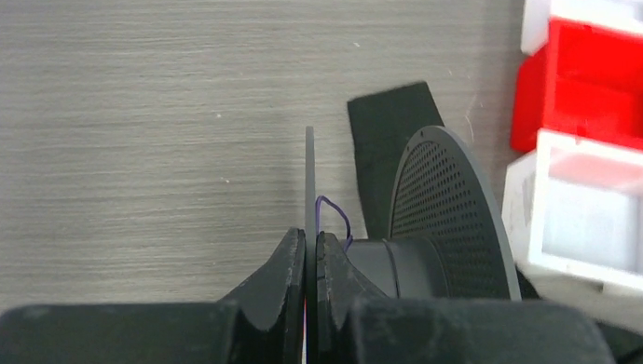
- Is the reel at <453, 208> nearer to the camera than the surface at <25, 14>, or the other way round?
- the reel at <453, 208>
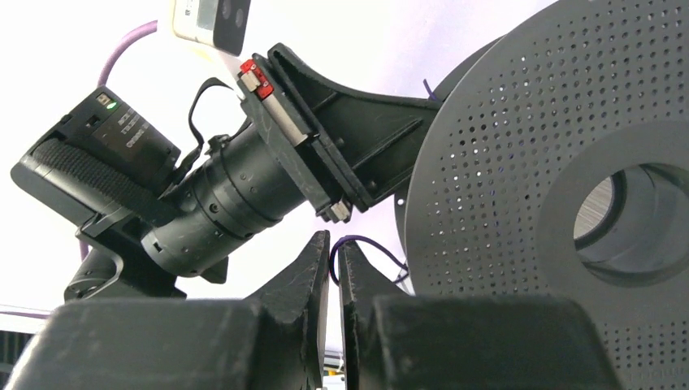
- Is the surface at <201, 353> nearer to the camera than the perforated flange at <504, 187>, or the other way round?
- the surface at <201, 353>
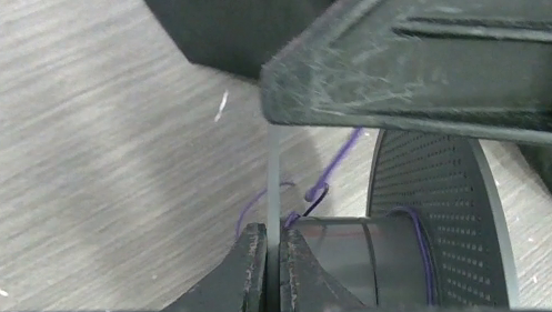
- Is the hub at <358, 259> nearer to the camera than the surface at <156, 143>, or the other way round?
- the hub at <358, 259>
